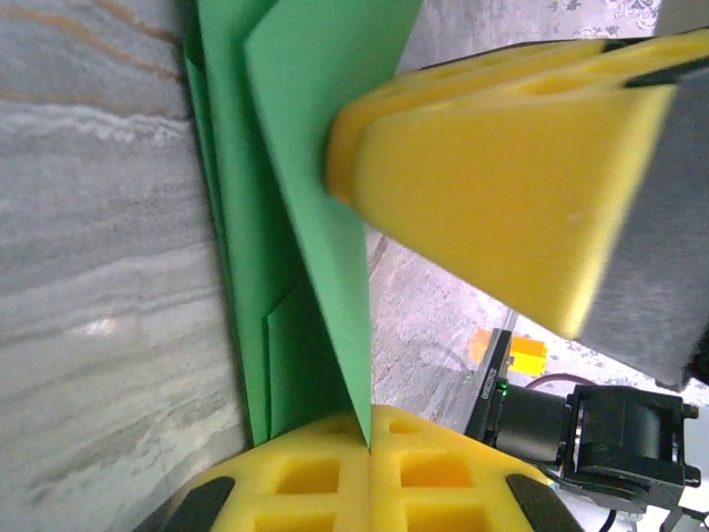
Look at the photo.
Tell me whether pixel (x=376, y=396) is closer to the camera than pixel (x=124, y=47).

No.

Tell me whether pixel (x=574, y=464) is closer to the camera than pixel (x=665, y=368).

No.

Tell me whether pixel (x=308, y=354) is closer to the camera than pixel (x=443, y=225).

No.

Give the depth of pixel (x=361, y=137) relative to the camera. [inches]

Approx. 2.5 in.

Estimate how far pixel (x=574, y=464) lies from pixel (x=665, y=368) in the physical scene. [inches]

Approx. 12.7 in.

